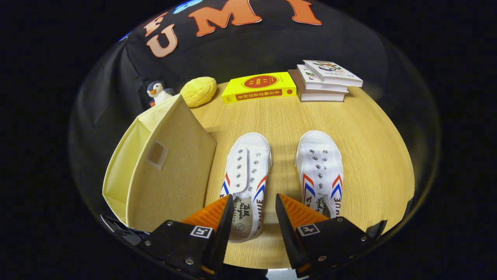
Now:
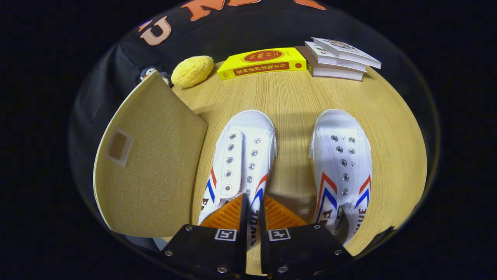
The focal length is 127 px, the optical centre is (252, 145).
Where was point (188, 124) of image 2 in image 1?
[204, 141]
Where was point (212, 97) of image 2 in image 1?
[217, 119]
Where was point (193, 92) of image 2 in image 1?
[199, 112]
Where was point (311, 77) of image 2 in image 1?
[299, 102]
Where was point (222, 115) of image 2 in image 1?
[228, 135]
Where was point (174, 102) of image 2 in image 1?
[194, 123]
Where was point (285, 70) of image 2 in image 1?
[278, 96]
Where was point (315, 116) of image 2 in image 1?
[300, 136]
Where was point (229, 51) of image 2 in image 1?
[230, 72]
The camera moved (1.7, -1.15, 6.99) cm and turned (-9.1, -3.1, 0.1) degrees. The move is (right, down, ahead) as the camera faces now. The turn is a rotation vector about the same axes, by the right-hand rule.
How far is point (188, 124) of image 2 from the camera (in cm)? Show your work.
In image 1: (204, 141)
Lens distortion: too large to triangulate
Estimated depth ≈ 19.6 cm
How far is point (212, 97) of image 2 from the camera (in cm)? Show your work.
In image 1: (217, 119)
Lens distortion: too large to triangulate
Estimated depth ≈ 31.6 cm
